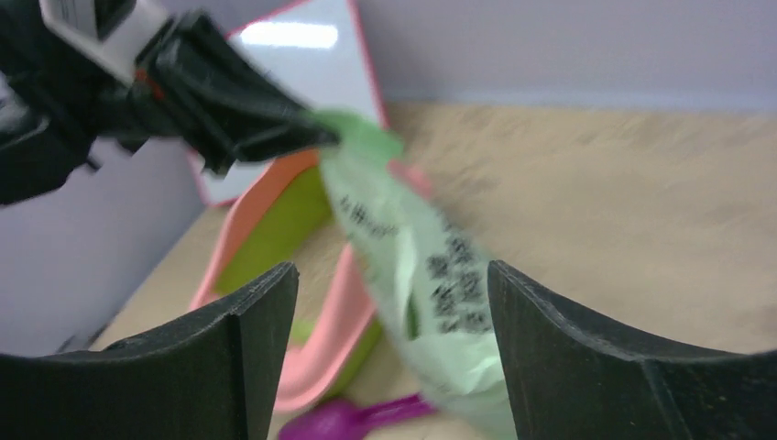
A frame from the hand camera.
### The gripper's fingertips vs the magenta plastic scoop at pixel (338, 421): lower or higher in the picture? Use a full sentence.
The gripper's fingertips are higher in the picture.

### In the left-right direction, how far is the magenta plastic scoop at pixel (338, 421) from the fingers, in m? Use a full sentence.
Measured sideways from the fingers, the position of the magenta plastic scoop at pixel (338, 421) is 0.062 m left.

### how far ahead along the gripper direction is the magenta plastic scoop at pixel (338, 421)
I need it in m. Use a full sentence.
Depth-wise, along the approach, the magenta plastic scoop at pixel (338, 421) lies in front of the fingers by 0.025 m.

